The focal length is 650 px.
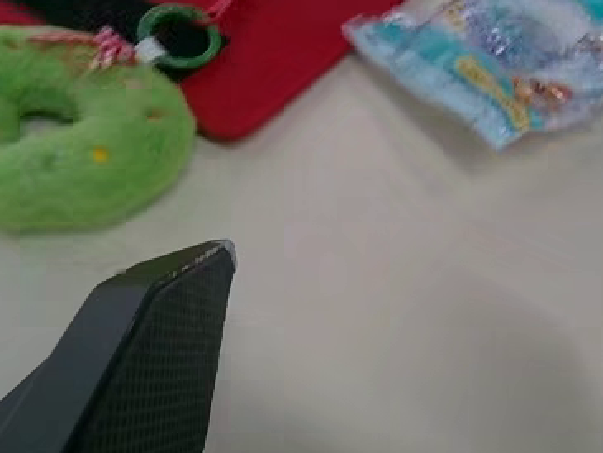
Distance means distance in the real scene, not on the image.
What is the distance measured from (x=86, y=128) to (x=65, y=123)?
0.067 feet

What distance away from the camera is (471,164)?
0.524 feet

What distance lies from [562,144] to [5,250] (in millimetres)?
133

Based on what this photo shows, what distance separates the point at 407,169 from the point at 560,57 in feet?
0.234

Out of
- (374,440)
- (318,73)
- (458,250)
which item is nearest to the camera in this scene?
(374,440)

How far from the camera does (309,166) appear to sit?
0.514 ft

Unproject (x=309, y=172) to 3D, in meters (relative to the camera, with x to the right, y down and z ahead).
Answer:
(0.002, -0.013, 0.155)

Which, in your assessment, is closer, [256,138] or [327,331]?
[327,331]

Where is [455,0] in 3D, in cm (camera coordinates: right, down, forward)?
(4.9, -7.2, 19.9)

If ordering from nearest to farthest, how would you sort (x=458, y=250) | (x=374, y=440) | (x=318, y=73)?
(x=374, y=440) < (x=458, y=250) < (x=318, y=73)

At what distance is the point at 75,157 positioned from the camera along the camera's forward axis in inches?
5.68

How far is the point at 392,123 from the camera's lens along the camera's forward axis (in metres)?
0.168

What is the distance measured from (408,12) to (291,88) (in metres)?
0.057

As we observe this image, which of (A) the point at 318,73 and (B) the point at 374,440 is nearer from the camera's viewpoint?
(B) the point at 374,440

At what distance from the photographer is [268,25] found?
0.190 metres

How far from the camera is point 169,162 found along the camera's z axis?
0.152 meters

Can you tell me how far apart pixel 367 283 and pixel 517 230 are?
1.53 inches

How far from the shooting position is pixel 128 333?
70 millimetres

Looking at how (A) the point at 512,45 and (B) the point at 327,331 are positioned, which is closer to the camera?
(B) the point at 327,331

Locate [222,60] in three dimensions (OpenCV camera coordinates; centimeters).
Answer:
(-2.1, -4.5, 17.9)

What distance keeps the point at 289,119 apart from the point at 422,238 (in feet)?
0.158

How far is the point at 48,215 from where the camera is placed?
0.471 feet

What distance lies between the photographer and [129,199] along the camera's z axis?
148 millimetres
